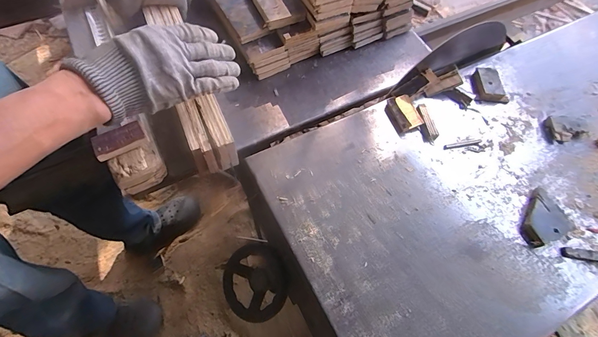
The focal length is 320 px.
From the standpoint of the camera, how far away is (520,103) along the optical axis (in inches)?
21.73

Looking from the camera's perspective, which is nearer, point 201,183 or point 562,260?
point 562,260

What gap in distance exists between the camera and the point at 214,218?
1.092m

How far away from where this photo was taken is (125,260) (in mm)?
1115

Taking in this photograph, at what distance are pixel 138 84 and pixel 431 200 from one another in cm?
40.2

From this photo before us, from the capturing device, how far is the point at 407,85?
0.535 meters

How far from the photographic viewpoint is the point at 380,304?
1.267 ft

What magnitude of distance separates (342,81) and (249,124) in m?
0.181

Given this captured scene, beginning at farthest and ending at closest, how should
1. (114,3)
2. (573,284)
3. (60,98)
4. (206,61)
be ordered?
(114,3) > (573,284) > (206,61) > (60,98)

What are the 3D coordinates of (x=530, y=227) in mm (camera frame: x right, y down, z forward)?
(321, 81, 440)

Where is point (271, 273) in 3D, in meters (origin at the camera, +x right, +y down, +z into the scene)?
(-0.046, 0.176, 0.533)

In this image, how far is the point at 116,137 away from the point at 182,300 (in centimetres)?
77.9

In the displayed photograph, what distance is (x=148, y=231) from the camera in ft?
3.434

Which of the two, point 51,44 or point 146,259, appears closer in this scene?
point 146,259

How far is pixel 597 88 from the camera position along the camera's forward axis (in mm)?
573

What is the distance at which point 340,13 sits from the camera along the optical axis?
19.48 inches

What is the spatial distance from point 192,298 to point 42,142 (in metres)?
0.841

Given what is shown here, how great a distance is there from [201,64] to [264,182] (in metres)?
0.179

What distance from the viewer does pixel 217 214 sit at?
3.588 ft

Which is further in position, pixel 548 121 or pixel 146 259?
pixel 146 259

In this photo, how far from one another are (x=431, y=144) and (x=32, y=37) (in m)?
1.945

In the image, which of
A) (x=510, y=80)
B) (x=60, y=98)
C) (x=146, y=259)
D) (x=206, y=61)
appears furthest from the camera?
(x=146, y=259)

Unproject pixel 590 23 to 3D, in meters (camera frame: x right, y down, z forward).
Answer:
(0.616, -0.307, 0.669)
